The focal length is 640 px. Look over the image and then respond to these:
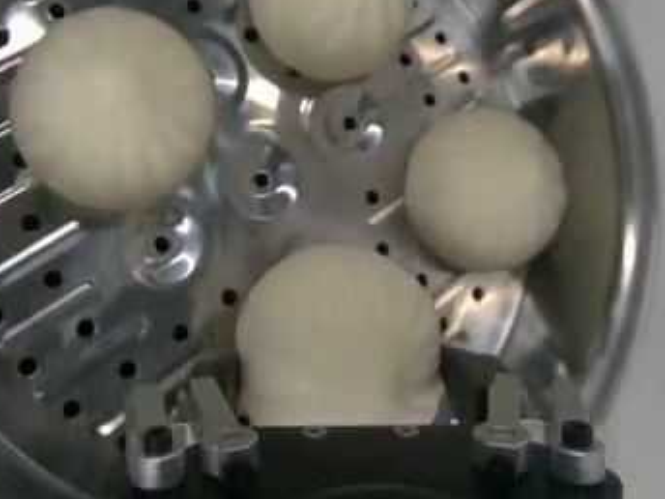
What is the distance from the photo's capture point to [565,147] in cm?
28.1

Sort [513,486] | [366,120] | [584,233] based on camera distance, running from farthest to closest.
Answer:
[366,120] > [584,233] > [513,486]

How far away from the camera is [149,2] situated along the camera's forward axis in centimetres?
26.7

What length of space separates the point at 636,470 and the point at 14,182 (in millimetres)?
461

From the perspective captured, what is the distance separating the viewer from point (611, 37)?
259 millimetres

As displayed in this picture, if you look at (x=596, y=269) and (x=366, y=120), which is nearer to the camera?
(x=596, y=269)

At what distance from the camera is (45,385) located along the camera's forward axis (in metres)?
0.242

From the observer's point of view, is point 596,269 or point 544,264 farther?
point 544,264

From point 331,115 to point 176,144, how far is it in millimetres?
86

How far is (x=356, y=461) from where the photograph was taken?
0.519ft

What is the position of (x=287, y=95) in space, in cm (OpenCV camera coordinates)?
(-2.0, -6.9, 28.4)

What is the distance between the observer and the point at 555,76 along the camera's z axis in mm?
284

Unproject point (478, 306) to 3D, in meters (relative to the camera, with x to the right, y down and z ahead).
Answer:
(0.067, 0.026, 0.298)

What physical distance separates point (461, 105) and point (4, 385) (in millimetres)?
231

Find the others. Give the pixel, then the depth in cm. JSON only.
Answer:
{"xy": [113, 109], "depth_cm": 21.4}

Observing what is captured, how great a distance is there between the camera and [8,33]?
9.77 inches

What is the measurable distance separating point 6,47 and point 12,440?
15.1 cm

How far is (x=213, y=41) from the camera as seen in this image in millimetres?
275
